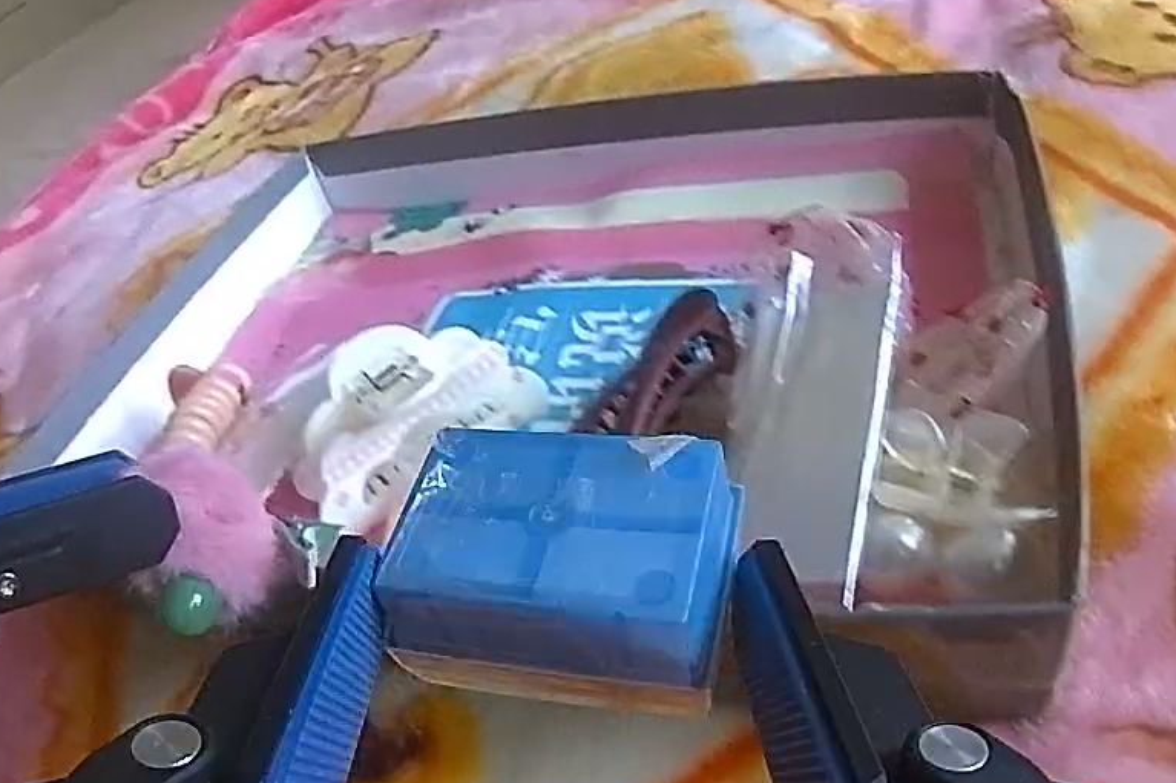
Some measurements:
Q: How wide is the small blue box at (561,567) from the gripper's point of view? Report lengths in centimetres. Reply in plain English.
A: Side to side, the width of the small blue box at (561,567) is about 4.3 cm.
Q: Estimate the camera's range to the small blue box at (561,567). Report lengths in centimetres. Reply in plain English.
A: The camera is separated from the small blue box at (561,567) by 11.0 cm.
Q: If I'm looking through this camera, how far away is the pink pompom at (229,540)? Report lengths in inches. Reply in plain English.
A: The estimated depth of the pink pompom at (229,540) from the camera is 7.2 in.
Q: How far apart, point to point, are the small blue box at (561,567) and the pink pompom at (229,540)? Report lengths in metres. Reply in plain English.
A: From the small blue box at (561,567) to the pink pompom at (229,540) it is 0.100 m.
